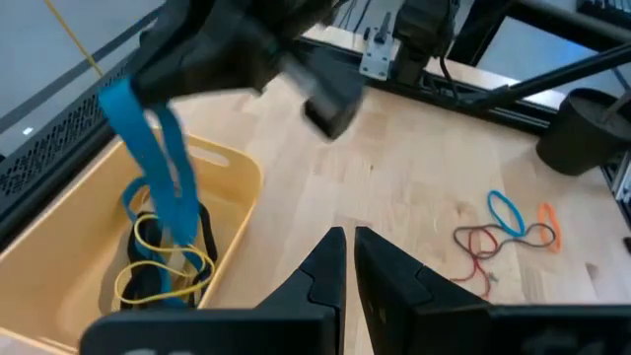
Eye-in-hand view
From the viewpoint of this photo, the yellow bin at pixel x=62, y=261 is 270 mm away.
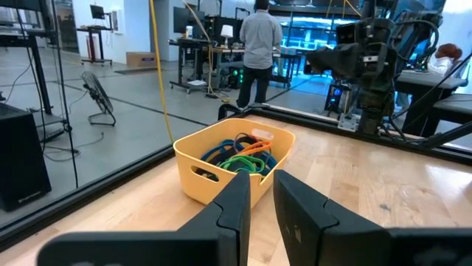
From the viewpoint of this photo, the yellow bin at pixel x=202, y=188 is 329 mm away.
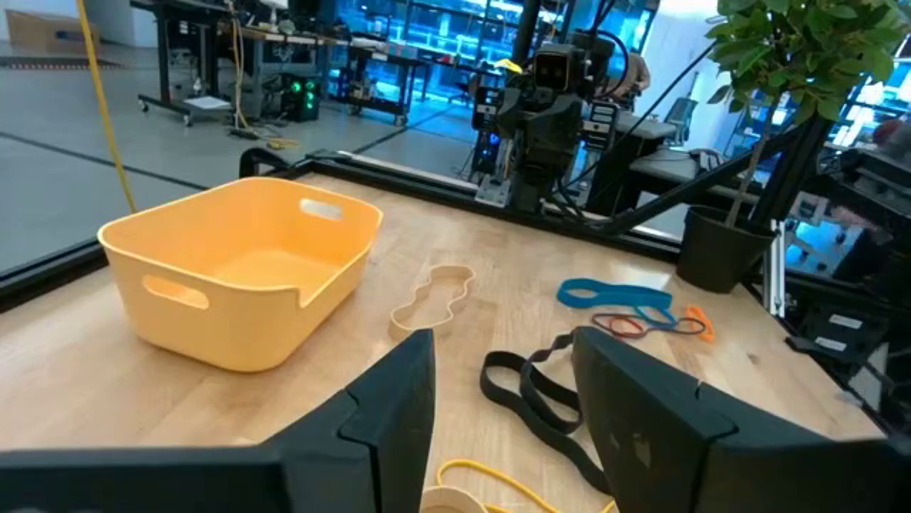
From the viewpoint of this photo, the yellow bin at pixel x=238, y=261 is 440 mm away.
